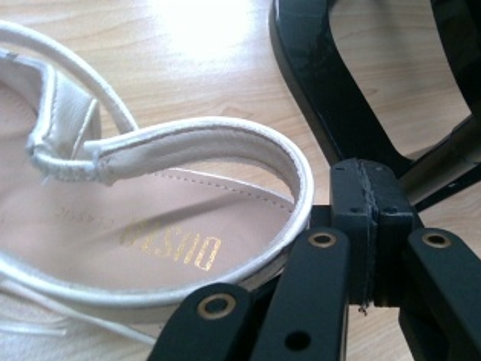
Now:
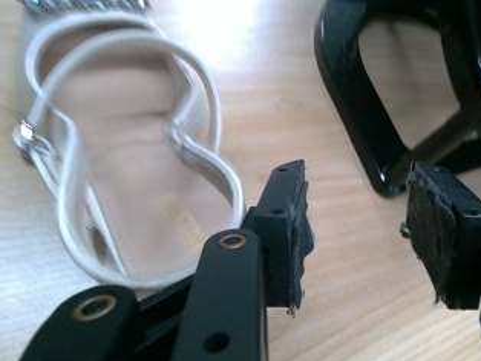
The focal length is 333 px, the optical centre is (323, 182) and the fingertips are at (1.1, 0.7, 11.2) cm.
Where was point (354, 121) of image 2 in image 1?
[326, 130]
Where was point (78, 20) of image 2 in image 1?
out of view
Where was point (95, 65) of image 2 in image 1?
out of view
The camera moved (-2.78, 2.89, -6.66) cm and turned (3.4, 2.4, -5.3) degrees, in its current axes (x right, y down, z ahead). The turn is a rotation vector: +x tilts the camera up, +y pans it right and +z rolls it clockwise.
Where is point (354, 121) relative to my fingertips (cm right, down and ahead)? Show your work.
Match in image 1: (326, 130)
Lens distortion: small
Without the rotation = (326, 130) rotated by (-3.4, -2.4, 5.3) degrees = (316, 150)
Disparity in x = 316 - 354 = -38 px
Pixels from centre = 316 - 323 = -7 px
Depth = (focal length * move right - pixels from centre * move ahead) / disparity = (333 * (-2.78) - (-7) * (-6.66)) / (-38) = (-925.74 - 46.62) / (-38) = -972.36 / (-38) = 25.6 cm
Right of the camera = (x - centre x) * depth / focal length = (354 - 323) * 25.6 / 333 = 2.4 cm
Down from the camera = (y - centre y) * depth / focal length = (121 - 182) * 25.6 / 333 = -4.7 cm
From the fingertips = (right, down, depth) - fingertips = (2.4, -4.7, 25.6) - (1.1, 0.7, 11.2) = (1.3, -5.4, 14.4) cm
Between the fingers? no
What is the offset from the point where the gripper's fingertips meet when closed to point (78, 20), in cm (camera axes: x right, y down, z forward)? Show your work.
Match in image 1: out of view, so can't triangulate
Depth: about 16.4 cm
Right of the camera: about -12.2 cm
Down from the camera: about -8.1 cm
From the fingertips = (right, down, depth) - fingertips = (-12.2, -8.1, 16.4) - (1.1, 0.7, 11.2) = (-13.3, -8.8, 5.2) cm
Between the fingers? no
